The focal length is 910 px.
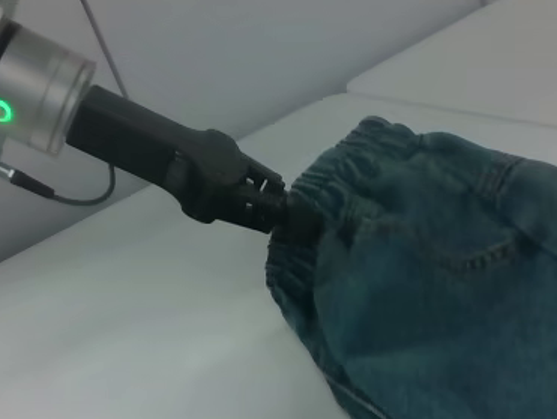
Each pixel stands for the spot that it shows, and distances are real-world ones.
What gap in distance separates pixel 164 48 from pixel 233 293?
314 millimetres

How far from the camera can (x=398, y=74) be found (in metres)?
0.89

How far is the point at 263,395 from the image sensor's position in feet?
1.54

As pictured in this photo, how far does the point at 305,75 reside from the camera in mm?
900

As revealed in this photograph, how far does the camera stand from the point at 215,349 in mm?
531

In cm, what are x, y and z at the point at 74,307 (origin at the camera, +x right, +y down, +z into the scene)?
(-15.1, 7.2, 66.4)

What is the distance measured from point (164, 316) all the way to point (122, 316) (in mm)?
40

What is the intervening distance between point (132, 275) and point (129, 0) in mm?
257

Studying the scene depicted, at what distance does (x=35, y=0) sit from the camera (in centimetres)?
75.9

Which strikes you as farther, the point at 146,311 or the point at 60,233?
the point at 60,233

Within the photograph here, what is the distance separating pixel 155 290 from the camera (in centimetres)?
63.9

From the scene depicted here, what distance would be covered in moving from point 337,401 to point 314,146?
1.241ft

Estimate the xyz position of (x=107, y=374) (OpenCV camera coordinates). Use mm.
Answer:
(-105, 102, 551)

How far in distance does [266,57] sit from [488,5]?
10.05 inches

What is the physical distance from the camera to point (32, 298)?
70.9 centimetres

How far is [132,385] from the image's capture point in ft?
1.73

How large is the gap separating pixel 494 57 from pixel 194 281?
1.198 ft

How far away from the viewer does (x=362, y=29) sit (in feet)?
2.99

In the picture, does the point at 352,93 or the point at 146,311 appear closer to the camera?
the point at 146,311

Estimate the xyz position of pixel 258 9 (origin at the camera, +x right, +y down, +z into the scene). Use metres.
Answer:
(-0.018, -0.183, 0.853)
